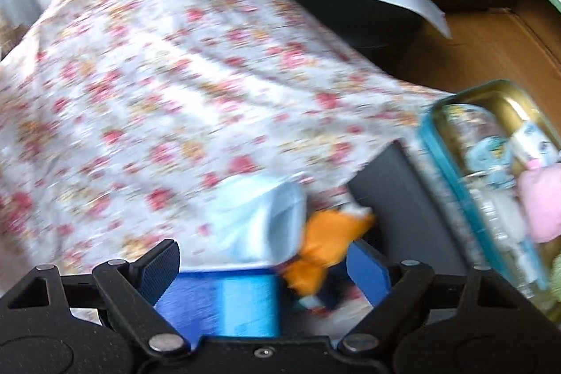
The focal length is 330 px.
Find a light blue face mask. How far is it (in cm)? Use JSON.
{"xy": [258, 212], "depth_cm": 24.9}
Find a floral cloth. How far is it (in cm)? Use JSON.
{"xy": [164, 78], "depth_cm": 37.3}
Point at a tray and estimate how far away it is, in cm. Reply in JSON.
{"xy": [513, 108], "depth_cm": 35.3}
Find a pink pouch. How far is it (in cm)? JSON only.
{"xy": [543, 202], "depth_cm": 25.2}
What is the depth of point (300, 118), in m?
0.322
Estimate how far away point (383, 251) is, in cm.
25.6
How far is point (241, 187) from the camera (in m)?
0.270
